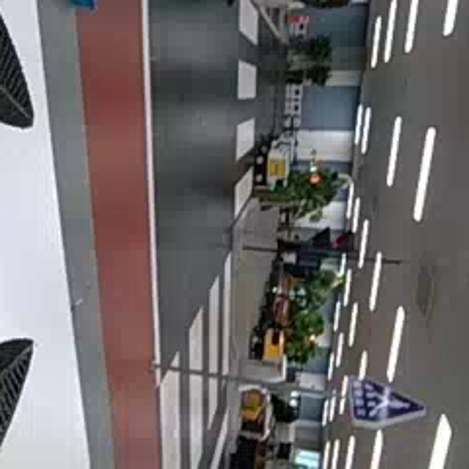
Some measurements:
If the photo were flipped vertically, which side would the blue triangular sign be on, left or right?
right
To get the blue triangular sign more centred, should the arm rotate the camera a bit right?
yes
